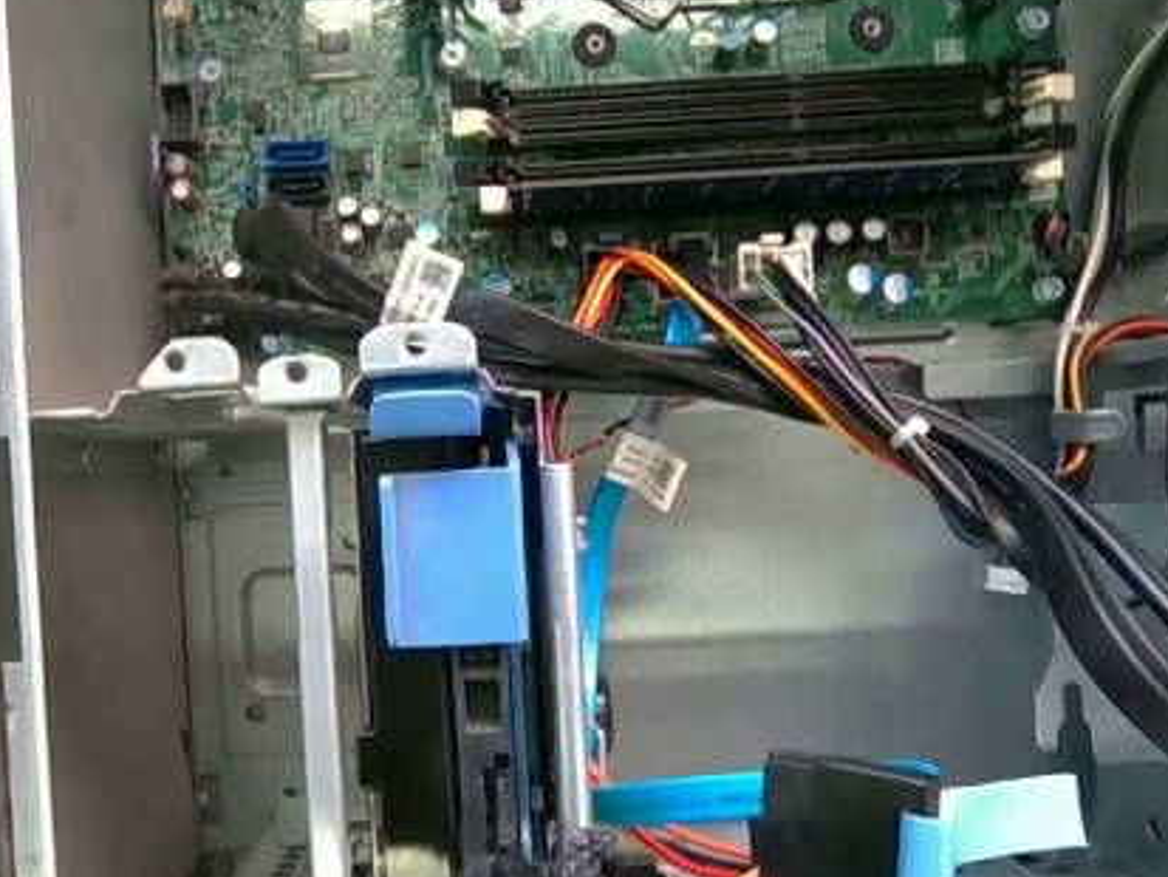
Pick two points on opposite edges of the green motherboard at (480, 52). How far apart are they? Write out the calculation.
Actual size ≈ 24.4 cm
Endpoints: (159, 52), (1056, 52)
Size in pixels = 1056 - 159 = 897 px
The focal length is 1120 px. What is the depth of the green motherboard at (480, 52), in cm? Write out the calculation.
Distance = focal length · actual size / size in pixels = 1120 · 24.4 / 897 = 30.5 cm
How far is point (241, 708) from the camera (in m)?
0.320
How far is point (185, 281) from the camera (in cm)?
29.6
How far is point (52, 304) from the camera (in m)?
0.220
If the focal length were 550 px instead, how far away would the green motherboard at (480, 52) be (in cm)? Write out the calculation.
Distance = focal length · actual size / size in pixels = 550 · 24.4 / 897 = 15.0 cm
